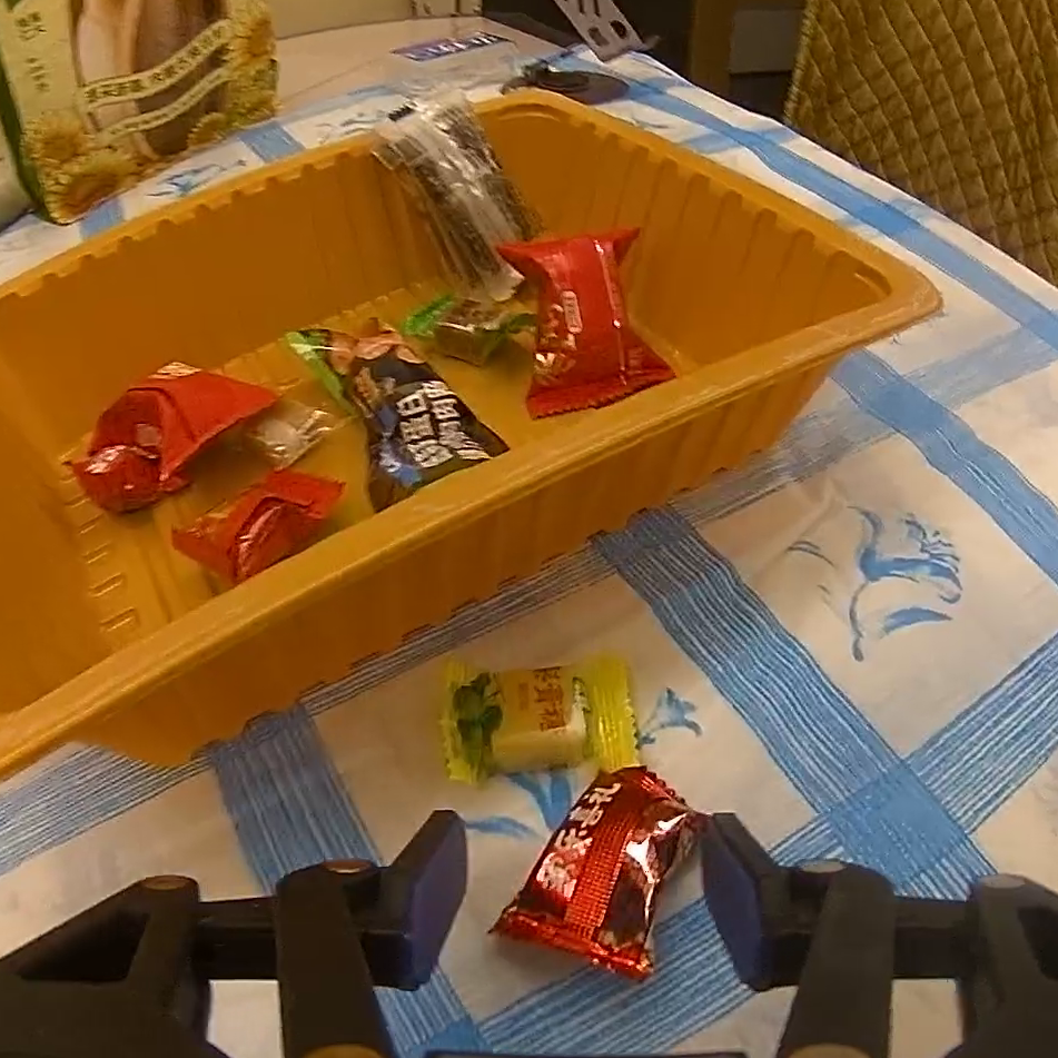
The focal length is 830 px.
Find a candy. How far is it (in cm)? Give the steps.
Location: (537, 719)
Edges: (440, 722), (634, 718)
Size in the image = √((634 − 440)² + (722 − 718)²) = 194 px
Physical size ≈ 4.6 cm
Distance = focal length × physical size / size in the image = 830 × 4.6 / 194 = 19.7 cm
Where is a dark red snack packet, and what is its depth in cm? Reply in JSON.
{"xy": [586, 899], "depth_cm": 16.3}
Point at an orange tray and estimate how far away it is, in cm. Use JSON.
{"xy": [61, 619], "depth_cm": 19.6}
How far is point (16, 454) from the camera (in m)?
0.23
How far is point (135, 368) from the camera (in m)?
0.27
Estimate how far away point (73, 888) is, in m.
0.17
